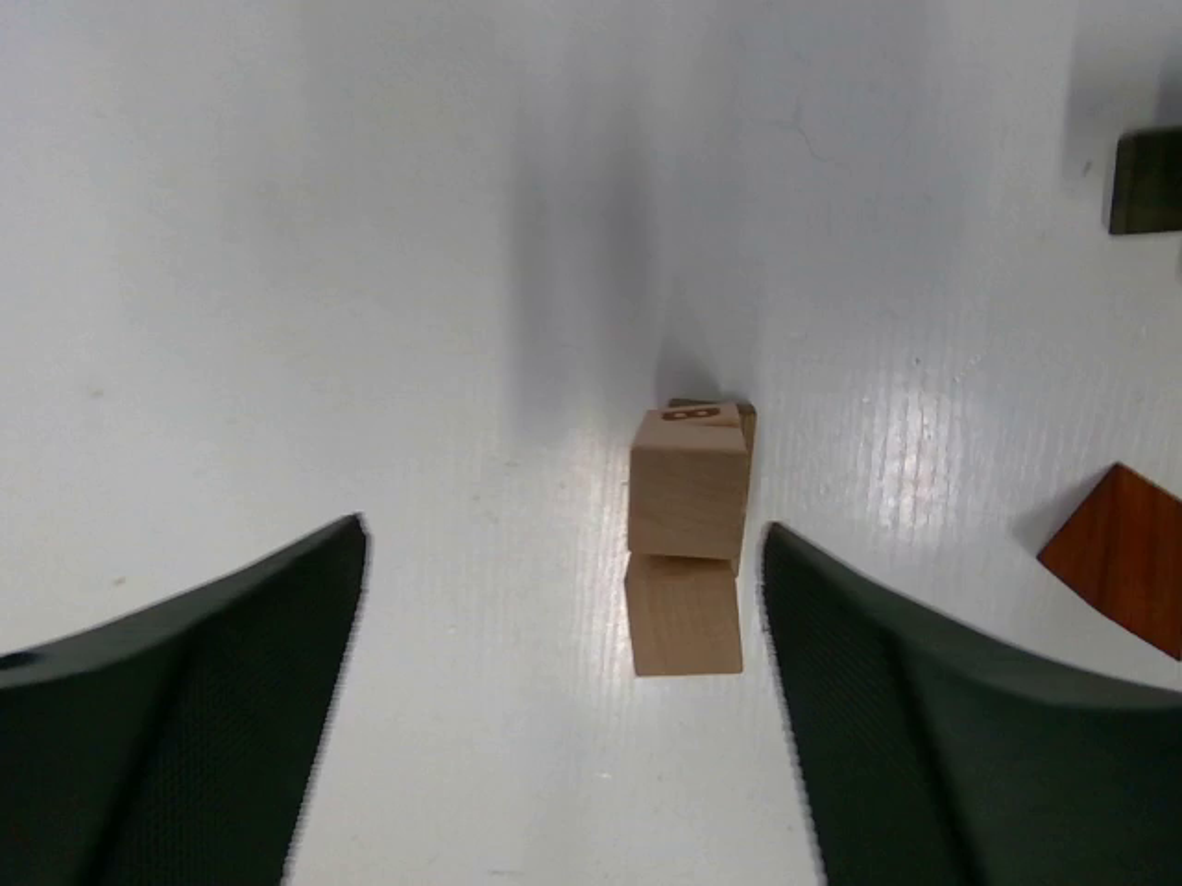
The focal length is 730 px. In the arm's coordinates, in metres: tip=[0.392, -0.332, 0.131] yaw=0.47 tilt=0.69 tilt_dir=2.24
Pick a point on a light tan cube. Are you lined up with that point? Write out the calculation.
Light tan cube: pixel (684, 600)
Spot straight below the gripper: (627, 431)
Gap right in the image ≈ 0.024 m
Gap up in the image ≈ -0.031 m
Image right, in the arm's axes = (cos(yaw), sin(yaw)) = (cos(0.47), sin(0.47)) = (0.892, 0.453)
Image up, in the arm's axes = (-sin(yaw), cos(yaw)) = (-0.453, 0.892)
Move = gap right × image right + gap up × image up = 0.024 × (0.892, 0.453) + (-0.031) × (-0.453, 0.892) = (0.035, -0.017) m
New position = tip + move = (0.392, -0.332) + (0.035, -0.017) = (0.427, -0.349) m
Distance to move = √(0.035² + (-0.017)²) = 0.039 m
Lined up (within 0.02 m)? 0.039 ≥ 0.02, so no
